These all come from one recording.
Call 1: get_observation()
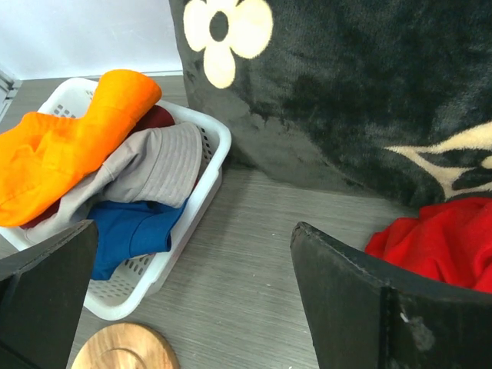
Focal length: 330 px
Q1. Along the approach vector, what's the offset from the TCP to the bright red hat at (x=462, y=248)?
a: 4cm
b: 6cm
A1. a

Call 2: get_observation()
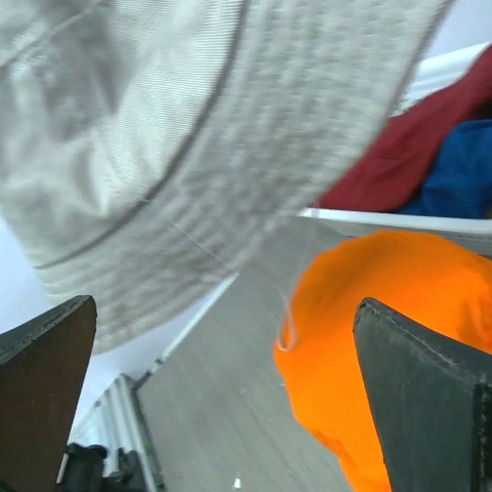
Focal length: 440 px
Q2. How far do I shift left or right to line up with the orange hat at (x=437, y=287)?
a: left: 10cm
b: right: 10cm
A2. b

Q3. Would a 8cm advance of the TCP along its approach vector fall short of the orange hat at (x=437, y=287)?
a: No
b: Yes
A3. a

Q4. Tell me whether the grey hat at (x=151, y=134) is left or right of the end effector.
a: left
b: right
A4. a

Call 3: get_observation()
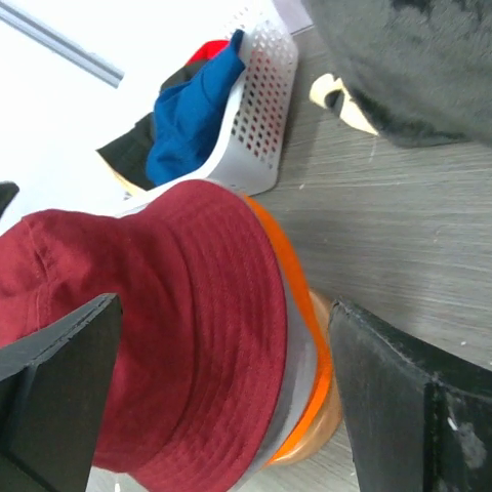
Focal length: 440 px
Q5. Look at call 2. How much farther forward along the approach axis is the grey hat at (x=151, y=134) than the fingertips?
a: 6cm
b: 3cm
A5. a

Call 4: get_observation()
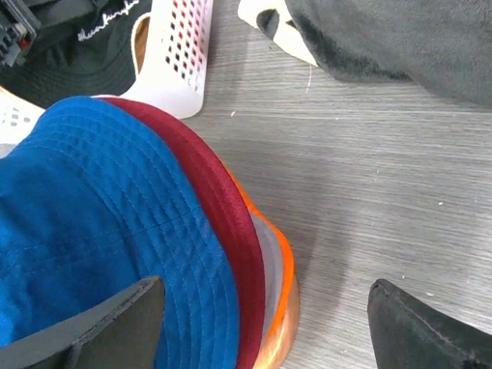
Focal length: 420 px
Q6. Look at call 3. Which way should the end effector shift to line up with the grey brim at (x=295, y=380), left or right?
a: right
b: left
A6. a

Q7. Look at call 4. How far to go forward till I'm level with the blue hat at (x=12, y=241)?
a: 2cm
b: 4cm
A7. a

